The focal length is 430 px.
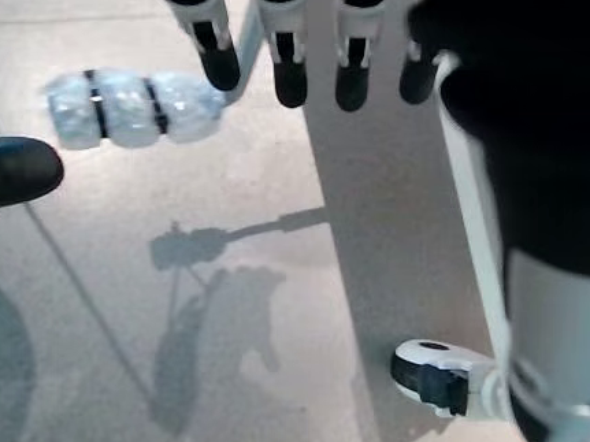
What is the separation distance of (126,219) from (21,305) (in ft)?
0.437

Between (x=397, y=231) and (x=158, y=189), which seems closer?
(x=158, y=189)

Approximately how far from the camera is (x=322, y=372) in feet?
1.851

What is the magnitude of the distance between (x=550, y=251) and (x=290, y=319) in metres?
0.498

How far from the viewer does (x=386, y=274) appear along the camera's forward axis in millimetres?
609

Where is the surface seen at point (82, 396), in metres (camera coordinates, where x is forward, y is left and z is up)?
(0.477, 0.226, -0.189)

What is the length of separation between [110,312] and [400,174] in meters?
0.422

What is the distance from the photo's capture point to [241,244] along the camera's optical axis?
0.545 metres

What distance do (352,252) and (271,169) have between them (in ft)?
0.524

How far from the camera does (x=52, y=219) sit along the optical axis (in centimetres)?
48.7

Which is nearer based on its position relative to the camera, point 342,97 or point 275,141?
point 342,97

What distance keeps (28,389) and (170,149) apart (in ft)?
0.969

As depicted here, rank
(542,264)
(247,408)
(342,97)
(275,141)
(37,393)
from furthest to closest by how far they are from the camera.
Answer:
(275,141)
(247,408)
(37,393)
(342,97)
(542,264)

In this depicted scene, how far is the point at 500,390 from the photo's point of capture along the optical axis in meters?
0.459

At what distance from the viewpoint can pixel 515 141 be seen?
0.076 metres

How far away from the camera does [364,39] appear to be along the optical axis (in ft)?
0.530

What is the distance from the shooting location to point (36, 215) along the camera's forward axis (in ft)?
1.586

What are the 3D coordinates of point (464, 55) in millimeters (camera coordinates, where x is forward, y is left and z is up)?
(70, -28, 27)

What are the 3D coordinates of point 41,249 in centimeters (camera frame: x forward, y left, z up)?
(48.1, 26.4, -3.1)

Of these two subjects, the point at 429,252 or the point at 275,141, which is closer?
the point at 275,141

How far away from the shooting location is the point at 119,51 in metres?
0.528

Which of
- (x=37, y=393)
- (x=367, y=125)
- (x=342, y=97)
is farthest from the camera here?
(x=367, y=125)

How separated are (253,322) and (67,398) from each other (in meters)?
0.209
